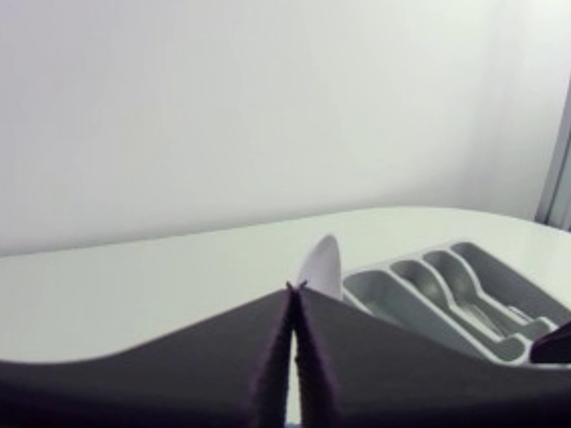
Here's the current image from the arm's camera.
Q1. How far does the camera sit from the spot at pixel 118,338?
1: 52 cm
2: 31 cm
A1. 1

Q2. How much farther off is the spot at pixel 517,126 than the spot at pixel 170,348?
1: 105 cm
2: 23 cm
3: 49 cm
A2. 1

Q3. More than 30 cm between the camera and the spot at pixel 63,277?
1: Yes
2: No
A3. 1

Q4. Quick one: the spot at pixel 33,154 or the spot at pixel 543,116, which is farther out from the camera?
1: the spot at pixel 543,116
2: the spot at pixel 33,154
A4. 1

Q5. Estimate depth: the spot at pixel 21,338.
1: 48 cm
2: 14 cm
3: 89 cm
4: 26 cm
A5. 1

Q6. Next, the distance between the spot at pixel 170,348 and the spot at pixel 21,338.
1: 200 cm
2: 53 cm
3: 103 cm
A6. 2

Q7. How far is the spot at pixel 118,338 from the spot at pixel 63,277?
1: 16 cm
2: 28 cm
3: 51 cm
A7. 1

